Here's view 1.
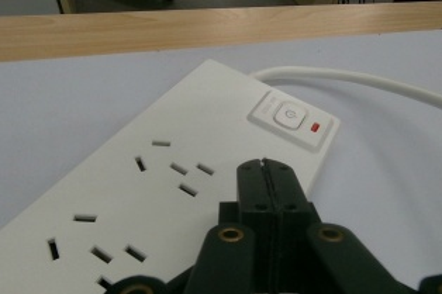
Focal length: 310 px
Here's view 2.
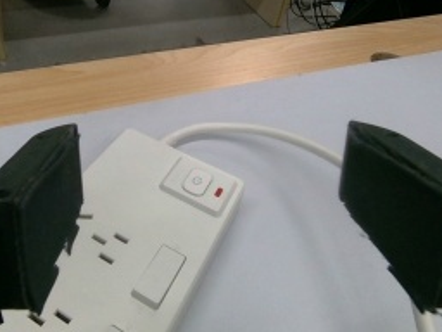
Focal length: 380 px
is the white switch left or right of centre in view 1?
right
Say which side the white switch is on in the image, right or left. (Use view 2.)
left
